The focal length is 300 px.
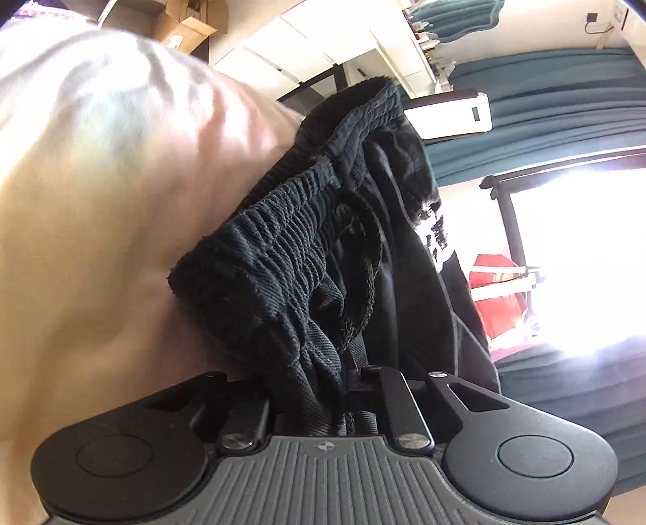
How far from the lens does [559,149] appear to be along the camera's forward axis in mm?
1271

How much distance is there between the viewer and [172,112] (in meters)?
0.151

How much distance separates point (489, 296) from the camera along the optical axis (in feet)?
4.285

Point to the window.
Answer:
(584,250)

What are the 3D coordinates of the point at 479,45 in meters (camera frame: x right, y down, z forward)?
(0.934, -1.457, 1.244)

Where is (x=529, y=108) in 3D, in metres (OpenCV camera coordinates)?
(1.258, -1.081, 1.333)

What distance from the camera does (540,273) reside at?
1.027 metres

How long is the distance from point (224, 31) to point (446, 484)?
4.281 ft

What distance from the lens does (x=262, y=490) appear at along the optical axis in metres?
0.045

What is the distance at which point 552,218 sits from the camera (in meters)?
1.517

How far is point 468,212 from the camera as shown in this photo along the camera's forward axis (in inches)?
65.55

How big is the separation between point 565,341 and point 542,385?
372mm

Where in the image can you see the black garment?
(307, 258)

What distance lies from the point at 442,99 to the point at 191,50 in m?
0.999

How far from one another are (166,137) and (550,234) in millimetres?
2084

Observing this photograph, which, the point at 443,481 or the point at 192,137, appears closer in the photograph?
the point at 443,481

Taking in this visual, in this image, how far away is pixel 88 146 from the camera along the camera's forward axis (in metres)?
0.102

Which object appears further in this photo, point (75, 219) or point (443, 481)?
point (75, 219)

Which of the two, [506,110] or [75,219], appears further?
[506,110]
